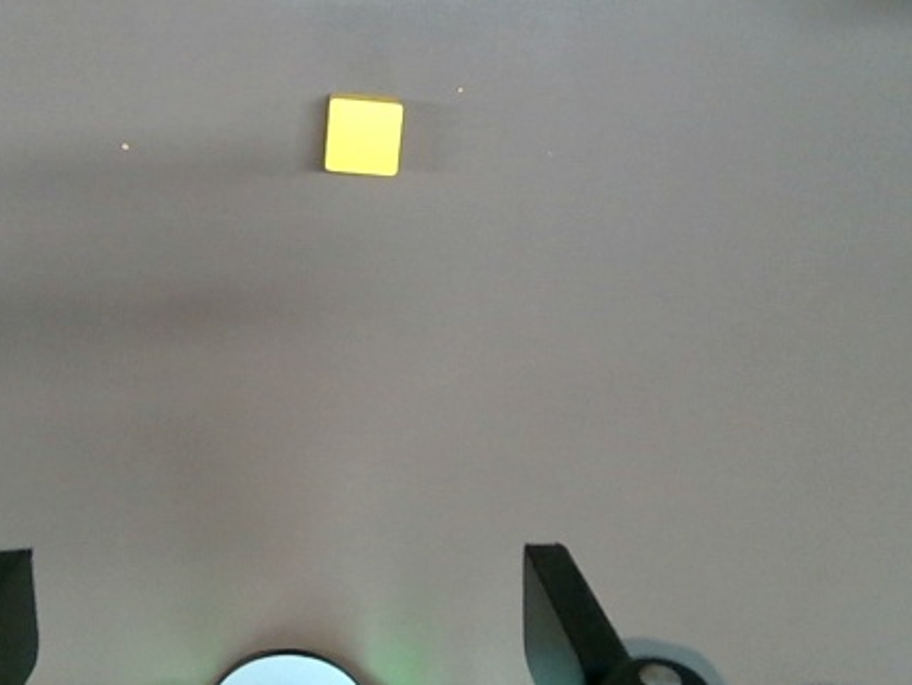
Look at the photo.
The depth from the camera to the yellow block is 0.566 meters.
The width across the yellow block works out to 0.050 meters.
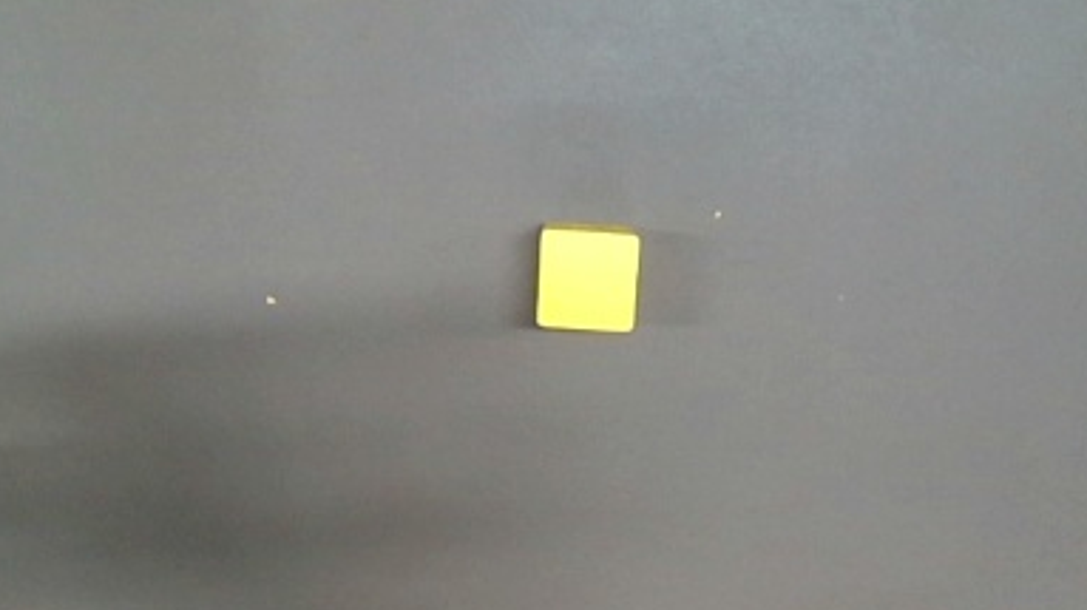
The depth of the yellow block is 0.559 meters.
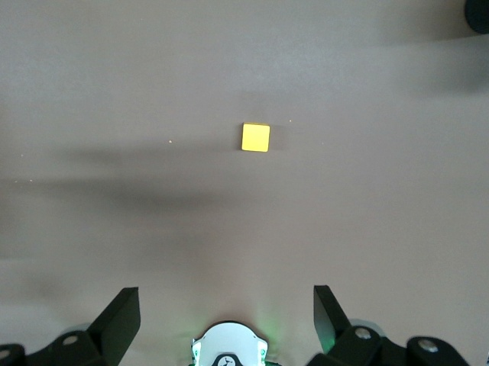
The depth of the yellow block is 0.564 meters.
